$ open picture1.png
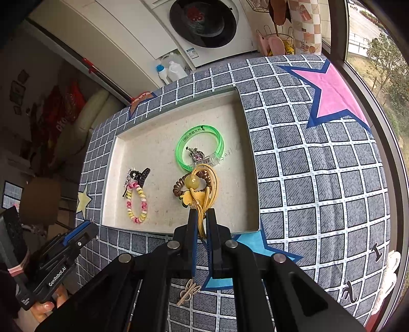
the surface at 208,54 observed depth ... 1.027m.
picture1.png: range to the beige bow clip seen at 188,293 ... 0.181m.
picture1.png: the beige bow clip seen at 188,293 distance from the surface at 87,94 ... 1.706m.
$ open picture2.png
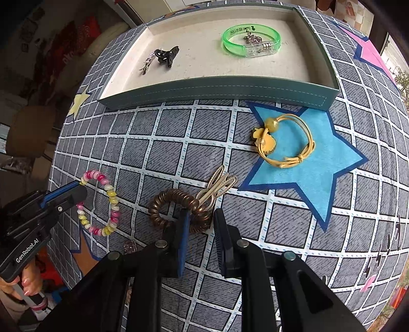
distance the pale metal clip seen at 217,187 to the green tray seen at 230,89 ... 0.089m.
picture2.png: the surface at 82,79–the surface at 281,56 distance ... 1.406m.
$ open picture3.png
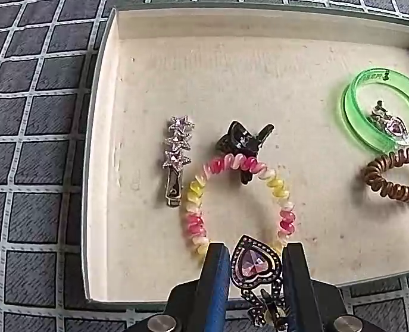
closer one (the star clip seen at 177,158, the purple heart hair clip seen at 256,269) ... The purple heart hair clip.
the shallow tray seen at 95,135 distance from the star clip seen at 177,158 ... 0.053m.
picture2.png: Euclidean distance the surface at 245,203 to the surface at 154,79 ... 0.193m.
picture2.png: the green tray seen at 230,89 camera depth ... 0.127m.
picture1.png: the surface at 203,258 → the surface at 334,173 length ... 0.210m.
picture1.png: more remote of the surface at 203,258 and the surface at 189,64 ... The surface at 189,64.
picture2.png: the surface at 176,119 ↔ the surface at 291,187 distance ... 0.129m.
